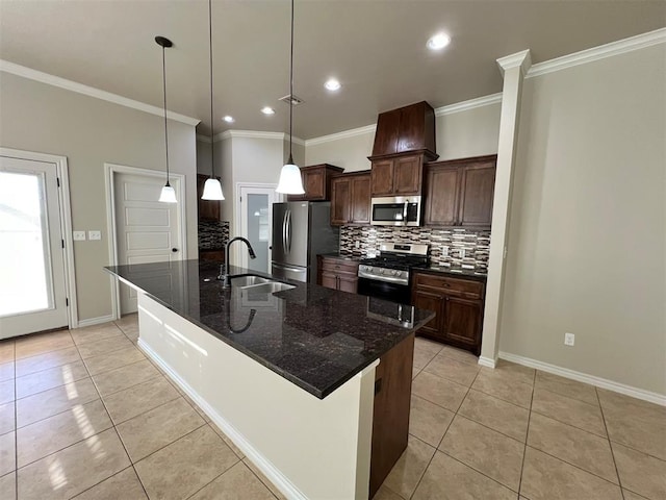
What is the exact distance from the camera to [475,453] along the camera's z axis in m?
1.74

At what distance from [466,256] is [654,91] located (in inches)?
79.7

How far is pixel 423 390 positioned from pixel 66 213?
169 inches

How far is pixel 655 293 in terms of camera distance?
88.6 inches

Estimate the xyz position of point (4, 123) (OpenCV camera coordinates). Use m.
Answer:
(-3.35, -1.29, 2.87)

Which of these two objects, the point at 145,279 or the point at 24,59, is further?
the point at 24,59

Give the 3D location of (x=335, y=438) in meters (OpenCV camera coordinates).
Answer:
(0.01, 0.82, 1.22)

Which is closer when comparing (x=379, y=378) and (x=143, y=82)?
(x=379, y=378)

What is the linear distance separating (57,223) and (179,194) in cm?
139

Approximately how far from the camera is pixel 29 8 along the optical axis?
2074 millimetres

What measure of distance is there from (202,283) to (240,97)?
2.52 m

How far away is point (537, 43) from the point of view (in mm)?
2277

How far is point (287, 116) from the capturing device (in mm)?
4043

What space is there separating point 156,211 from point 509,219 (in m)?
4.45

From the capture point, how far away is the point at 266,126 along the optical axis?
4.45 metres

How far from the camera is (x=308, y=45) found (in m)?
2.40

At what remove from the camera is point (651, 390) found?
230 cm

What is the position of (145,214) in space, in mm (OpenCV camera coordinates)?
(-2640, -505, 3957)

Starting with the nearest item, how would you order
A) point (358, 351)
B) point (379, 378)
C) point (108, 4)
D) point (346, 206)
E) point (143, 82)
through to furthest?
point (358, 351) < point (379, 378) < point (108, 4) < point (143, 82) < point (346, 206)

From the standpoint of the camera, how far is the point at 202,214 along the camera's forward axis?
4969 millimetres

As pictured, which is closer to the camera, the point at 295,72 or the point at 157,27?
the point at 157,27

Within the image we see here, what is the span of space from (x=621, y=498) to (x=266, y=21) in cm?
372

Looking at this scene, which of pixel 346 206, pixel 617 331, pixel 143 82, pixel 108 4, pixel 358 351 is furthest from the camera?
pixel 346 206
